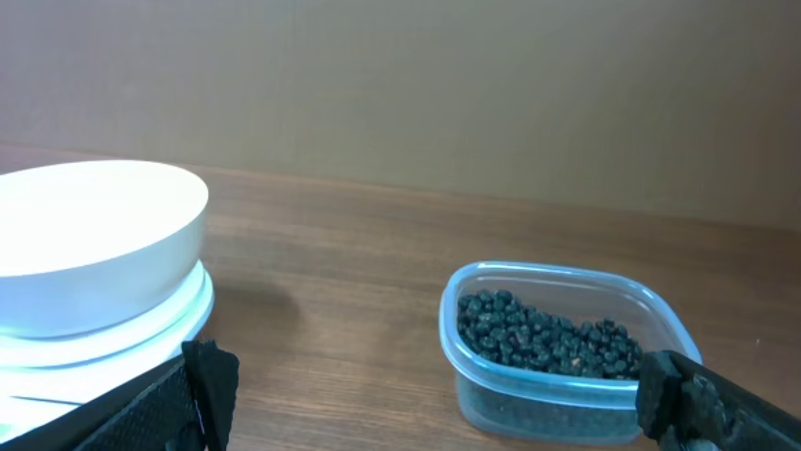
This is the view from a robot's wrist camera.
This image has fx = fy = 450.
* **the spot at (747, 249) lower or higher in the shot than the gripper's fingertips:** higher
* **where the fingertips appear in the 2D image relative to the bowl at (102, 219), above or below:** below
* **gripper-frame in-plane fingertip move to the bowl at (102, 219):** left: 28.0 cm / down: 9.1 cm
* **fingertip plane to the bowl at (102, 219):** 25.7 cm
